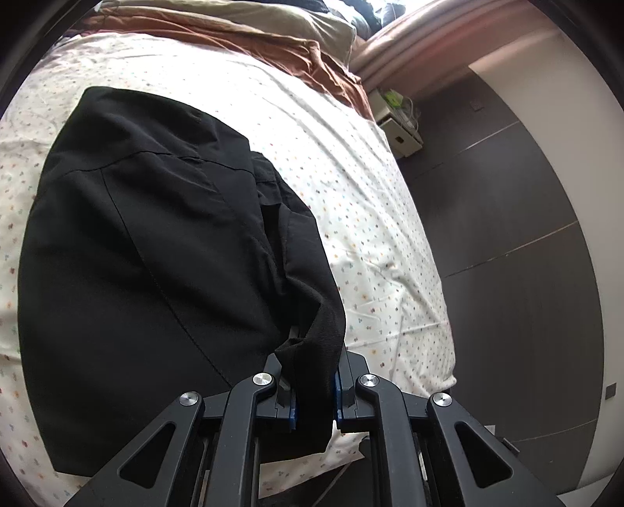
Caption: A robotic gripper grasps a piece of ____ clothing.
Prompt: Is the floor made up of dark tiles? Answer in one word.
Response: Yes

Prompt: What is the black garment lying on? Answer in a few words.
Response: A white patterned sheet

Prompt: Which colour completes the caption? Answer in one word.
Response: Black

Prompt: What's the depth to the spot at (395, 98)?
Response: about 115.9 centimeters

Prompt: From the viewpoint of this shot, is the large black garment at (155, 242) under 6 centimeters away?
Response: no

